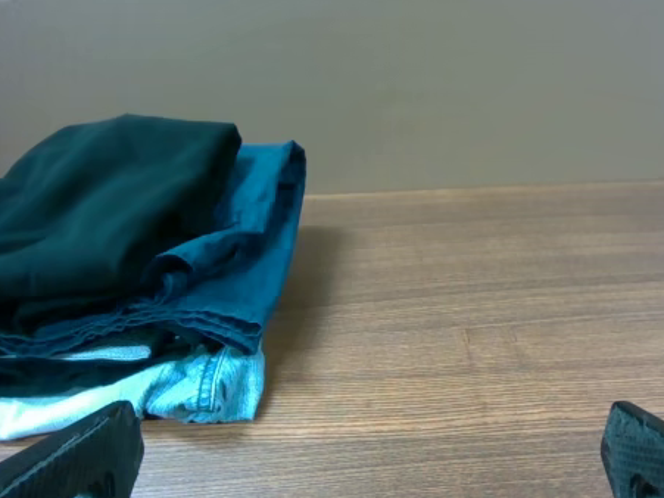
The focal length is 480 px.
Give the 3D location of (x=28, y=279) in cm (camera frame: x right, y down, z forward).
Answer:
(-17.3, 1.7, 28.8)

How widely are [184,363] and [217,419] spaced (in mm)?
41

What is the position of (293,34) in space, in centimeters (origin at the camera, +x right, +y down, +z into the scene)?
(-4.0, -23.2, 52.6)

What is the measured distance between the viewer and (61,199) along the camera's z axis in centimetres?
35.4

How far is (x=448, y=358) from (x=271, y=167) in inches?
8.68

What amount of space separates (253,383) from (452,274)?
211mm

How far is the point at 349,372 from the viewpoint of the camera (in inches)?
13.46

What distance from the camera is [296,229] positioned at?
398 millimetres

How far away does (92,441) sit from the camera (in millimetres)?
83

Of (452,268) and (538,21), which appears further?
(538,21)

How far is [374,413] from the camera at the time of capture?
1.010 ft

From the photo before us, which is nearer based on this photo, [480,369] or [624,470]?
[624,470]

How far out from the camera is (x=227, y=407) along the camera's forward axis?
0.999ft

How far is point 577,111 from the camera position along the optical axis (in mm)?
546

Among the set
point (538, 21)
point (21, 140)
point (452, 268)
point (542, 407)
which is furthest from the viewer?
point (21, 140)

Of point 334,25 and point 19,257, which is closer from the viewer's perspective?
point 19,257

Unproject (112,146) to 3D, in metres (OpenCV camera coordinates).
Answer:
(-0.172, -0.081, 0.395)

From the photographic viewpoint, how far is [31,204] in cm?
34.8

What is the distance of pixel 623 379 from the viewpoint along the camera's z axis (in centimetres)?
30.8

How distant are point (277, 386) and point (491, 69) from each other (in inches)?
16.43

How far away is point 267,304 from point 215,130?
0.169 metres

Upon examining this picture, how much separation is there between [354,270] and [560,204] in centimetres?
27.1

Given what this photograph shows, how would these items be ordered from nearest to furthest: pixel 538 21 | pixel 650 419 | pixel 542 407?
pixel 650 419 → pixel 542 407 → pixel 538 21
